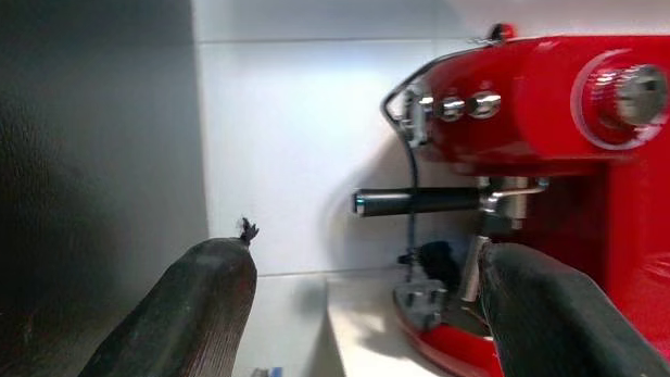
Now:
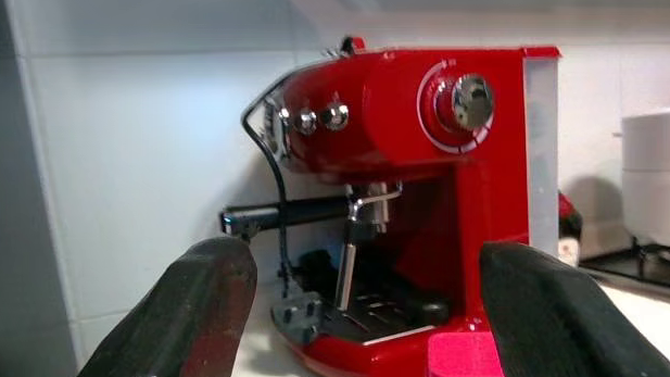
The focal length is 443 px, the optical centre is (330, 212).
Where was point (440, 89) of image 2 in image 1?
[602, 80]
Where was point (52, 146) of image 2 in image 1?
[211, 122]
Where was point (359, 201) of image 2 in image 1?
[495, 194]
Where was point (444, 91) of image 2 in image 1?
[607, 83]
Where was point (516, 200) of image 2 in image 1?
out of view
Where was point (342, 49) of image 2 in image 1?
[491, 37]
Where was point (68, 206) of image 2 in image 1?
[219, 177]
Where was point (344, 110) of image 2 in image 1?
[492, 99]
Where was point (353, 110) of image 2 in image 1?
[502, 99]
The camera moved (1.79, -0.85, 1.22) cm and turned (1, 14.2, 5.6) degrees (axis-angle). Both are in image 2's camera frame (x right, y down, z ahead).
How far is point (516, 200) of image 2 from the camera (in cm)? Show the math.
In image 1: out of view, so can't triangulate
Depth by eye ≈ 40.3 cm
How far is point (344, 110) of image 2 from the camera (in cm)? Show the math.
In image 1: (492, 99)
Lens distortion: small
With the camera's turn undone = (492, 99) rotated by (-1, -14.2, -5.6) degrees = (365, 104)
Parallax in x = 365 − 344 = 21 px
Pixels from centre = 365 − 330 = 35 px
Depth = (focal length × move right − pixels from centre × move ahead) / parallax = (443 × 1.79 − 35 × 1.22) / 21 = (792.97 − 42.7) / 21 = 750.27 / 21 = 35.7 cm
